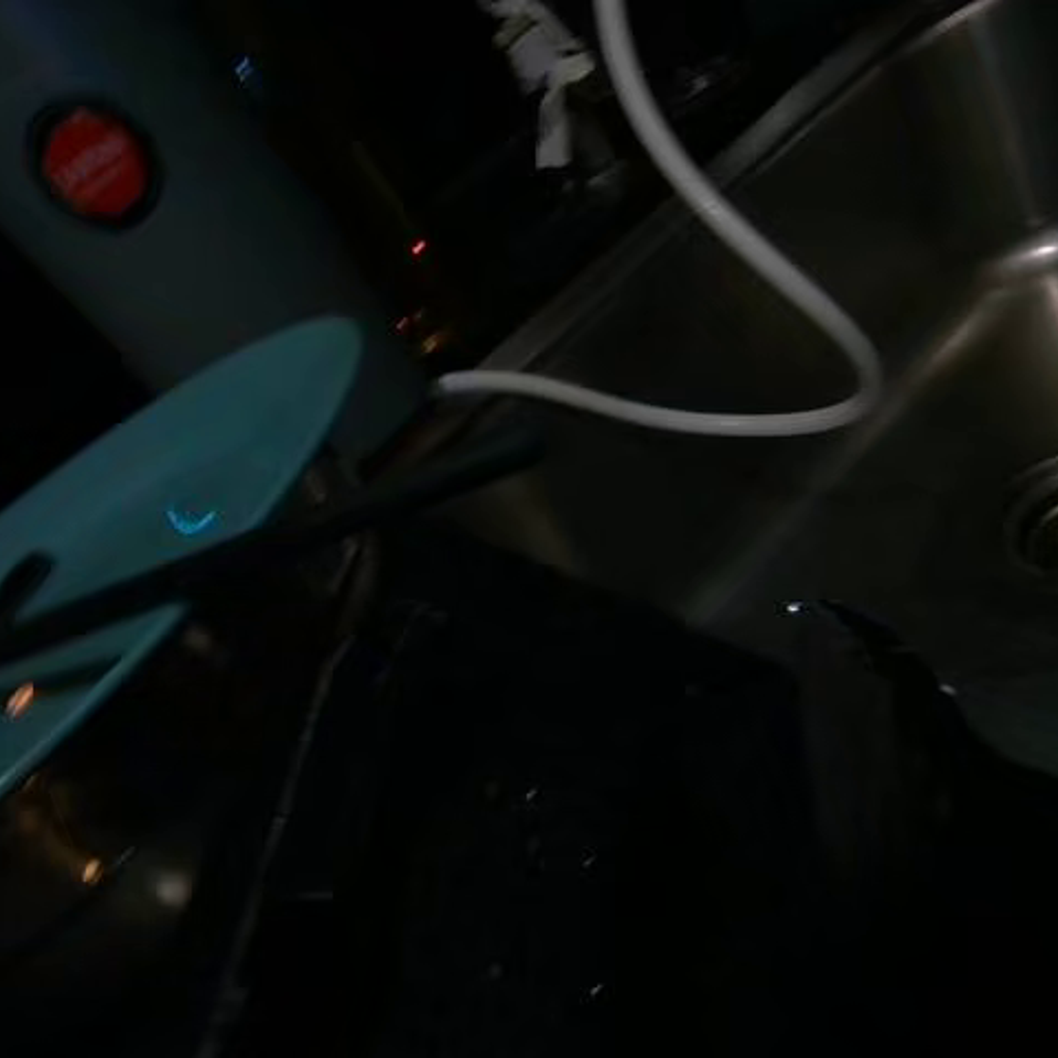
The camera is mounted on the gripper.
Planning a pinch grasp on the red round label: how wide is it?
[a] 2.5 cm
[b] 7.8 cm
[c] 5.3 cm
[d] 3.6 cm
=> [d] 3.6 cm
